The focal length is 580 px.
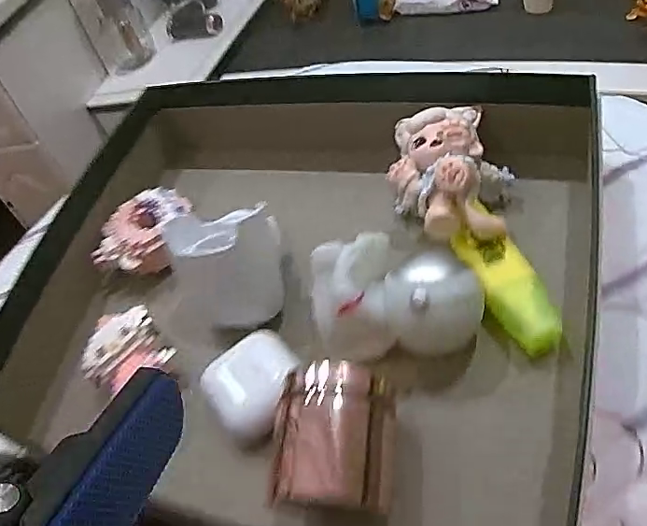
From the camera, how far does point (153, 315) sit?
313 mm

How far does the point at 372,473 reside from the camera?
0.194m

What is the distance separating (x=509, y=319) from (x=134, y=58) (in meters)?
1.098

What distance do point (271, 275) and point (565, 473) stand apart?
0.513ft

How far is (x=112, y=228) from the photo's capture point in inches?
13.09

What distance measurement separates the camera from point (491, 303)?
9.50 inches

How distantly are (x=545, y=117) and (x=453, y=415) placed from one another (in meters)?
0.158

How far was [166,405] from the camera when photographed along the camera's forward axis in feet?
0.359

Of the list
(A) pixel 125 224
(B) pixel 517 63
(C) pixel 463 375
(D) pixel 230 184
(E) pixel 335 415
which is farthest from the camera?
(B) pixel 517 63

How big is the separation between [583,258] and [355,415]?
0.131 m

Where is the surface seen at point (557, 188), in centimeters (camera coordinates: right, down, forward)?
(12.3, -3.9, 28.4)

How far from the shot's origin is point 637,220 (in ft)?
0.843

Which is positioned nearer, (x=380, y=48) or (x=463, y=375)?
(x=463, y=375)

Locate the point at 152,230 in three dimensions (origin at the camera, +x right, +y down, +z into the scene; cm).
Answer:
(-9.7, -1.7, 31.5)

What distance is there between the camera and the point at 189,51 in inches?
42.84

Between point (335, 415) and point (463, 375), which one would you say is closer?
point (335, 415)

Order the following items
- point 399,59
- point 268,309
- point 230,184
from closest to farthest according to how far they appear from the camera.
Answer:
point 268,309 → point 230,184 → point 399,59

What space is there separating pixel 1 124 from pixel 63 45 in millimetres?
204

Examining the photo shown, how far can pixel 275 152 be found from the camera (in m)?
0.358

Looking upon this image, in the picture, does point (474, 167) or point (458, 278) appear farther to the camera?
point (474, 167)

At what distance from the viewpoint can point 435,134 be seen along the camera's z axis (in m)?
0.267

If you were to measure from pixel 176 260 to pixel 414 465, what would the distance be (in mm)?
139

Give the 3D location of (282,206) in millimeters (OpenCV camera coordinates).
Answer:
(-24, -32, 334)
